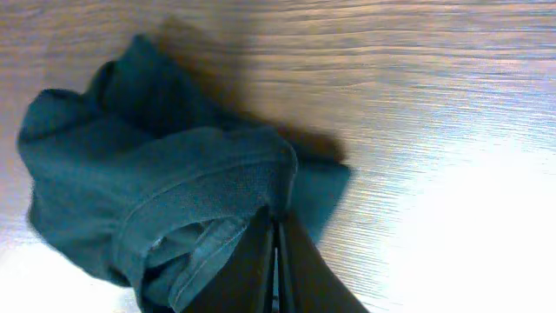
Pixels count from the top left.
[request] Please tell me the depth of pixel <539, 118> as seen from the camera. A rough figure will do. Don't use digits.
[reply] one hundred twenty-eight millimetres
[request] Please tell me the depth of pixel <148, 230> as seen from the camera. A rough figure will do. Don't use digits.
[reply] one hundred thirty-six millimetres
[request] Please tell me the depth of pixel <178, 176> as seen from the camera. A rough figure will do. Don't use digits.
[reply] one hundred twenty-nine millimetres
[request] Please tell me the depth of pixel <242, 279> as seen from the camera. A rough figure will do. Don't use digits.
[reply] fifty-seven millimetres
